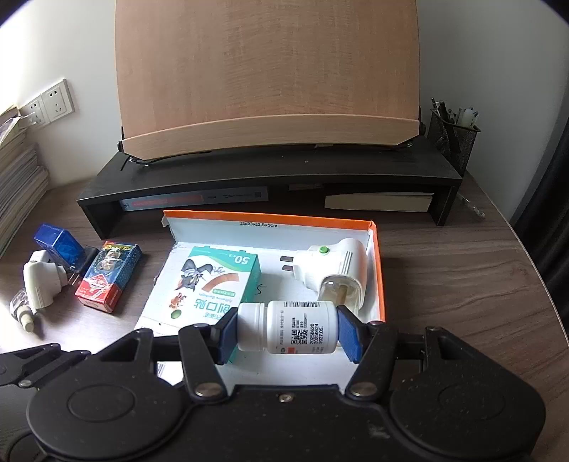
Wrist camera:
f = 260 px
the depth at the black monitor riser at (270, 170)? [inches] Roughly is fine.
Roughly 11 inches from the viewpoint.
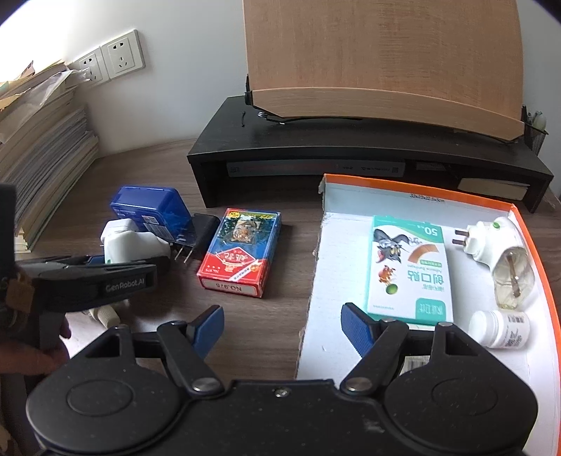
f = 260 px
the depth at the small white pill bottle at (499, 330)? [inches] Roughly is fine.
Roughly 6 inches from the viewpoint.
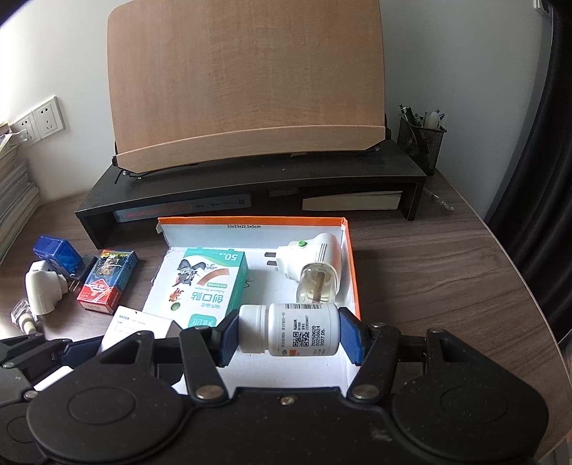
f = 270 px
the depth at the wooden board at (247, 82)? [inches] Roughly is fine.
Roughly 11 inches from the viewpoint.
